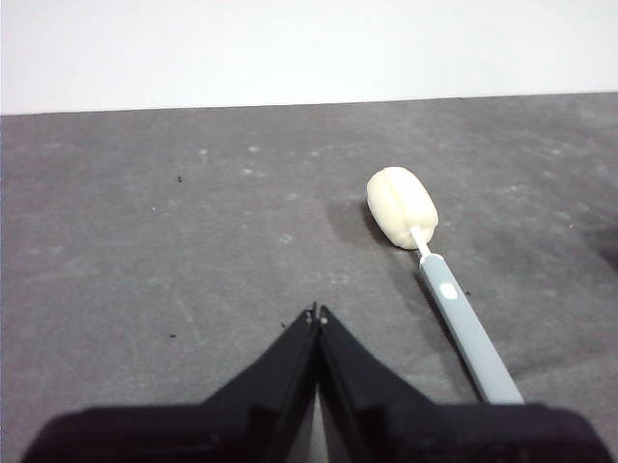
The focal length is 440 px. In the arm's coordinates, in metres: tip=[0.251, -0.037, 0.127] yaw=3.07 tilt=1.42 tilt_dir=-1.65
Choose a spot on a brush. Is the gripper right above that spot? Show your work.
Brush: pixel (435, 280)
Where the gripper would land: below the image
Offset right in the image ≈ 0.093 m
Offset up in the image ≈ 0.165 m
Image right, in the arm's axes = (cos(yaw), sin(yaw)) = (cos(3.07), sin(3.07)) = (-0.997, 0.072)
Image up, in the arm's axes = (-sin(yaw), cos(yaw)) = (-0.072, -0.997)
Move = offset right × image right + offset up × image up = 0.093 × (-0.997, 0.072) + 0.165 × (-0.072, -0.997) = (-0.105, -0.158) m
Goal = tip + move = (0.251, -0.037) + (-0.105, -0.158) = (0.146, -0.195) m
Length of the move = √((-0.105)² + (-0.158)²) = 0.190 m
Lined up (within 0.02 m)? 0.190 ≥ 0.02, so no
